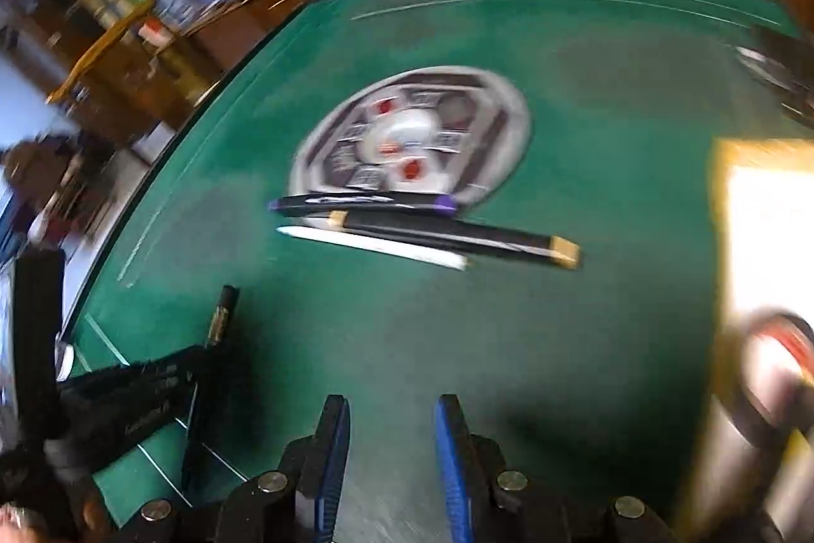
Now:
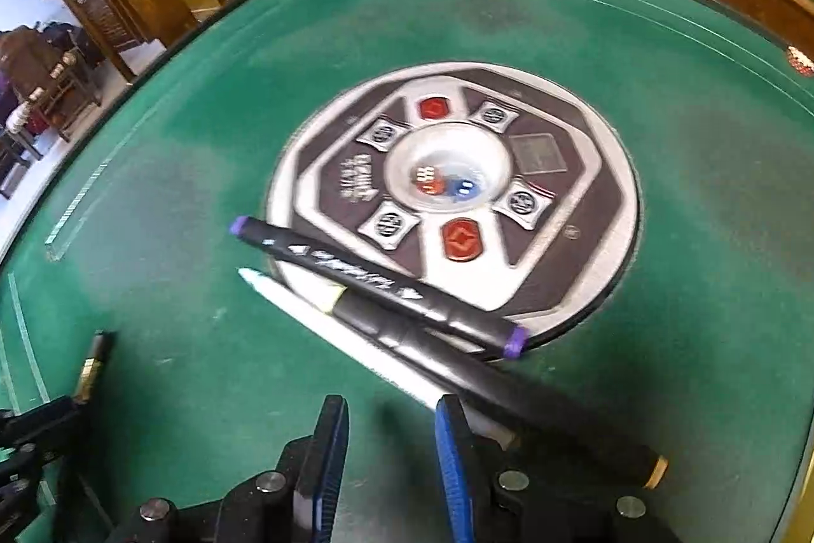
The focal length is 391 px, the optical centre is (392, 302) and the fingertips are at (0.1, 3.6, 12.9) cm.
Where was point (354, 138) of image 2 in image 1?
[336, 139]
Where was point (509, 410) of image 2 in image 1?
[455, 240]
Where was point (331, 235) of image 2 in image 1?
[334, 192]
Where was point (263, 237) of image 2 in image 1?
[291, 204]
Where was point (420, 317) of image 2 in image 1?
[394, 209]
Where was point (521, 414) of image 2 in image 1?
[463, 241]
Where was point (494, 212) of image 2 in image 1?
[431, 150]
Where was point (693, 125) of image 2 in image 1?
[568, 55]
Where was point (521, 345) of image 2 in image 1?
[456, 207]
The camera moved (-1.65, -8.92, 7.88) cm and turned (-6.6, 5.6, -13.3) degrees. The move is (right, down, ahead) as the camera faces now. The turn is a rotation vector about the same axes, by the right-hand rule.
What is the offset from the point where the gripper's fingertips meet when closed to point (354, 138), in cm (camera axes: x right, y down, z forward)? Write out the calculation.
In image 1: (336, 139)
Lens distortion: too large to triangulate
Depth by eye ≈ 20.8 cm
Right of the camera ≈ -2.2 cm
Down from the camera ≈ -9.3 cm
From the fingertips = (right, down, depth) - fingertips = (-2.2, -9.3, 20.8) - (0.1, 3.6, 12.9) = (-2.3, -12.9, 7.9) cm
Would the fingertips close on that exact spot? no
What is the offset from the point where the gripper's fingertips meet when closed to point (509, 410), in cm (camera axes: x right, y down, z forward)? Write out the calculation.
In image 1: (455, 240)
Lens distortion: small
Without the rotation = (455, 240) rotated by (6.6, -5.6, 13.3) degrees = (435, 206)
Shift in y = 206 - 410 = -204 px
Pixels from centre = 206 - 302 = -96 px
Depth = (focal length × move down - pixels from centre × move ahead) / shift = (391 × (-8.92) - (-96) × 7.88) / (-204) = (-3487.72 - (-756.48)) / (-204) = -2731.24 / (-204) = 13.4 cm
Right of the camera ≈ 4.2 cm
Down from the camera ≈ 3.9 cm
From the fingertips = (right, down, depth) - fingertips = (4.2, 3.9, 13.4) - (0.1, 3.6, 12.9) = (4.1, 0.3, 0.5) cm
Would the fingertips close on that exact spot? maybe
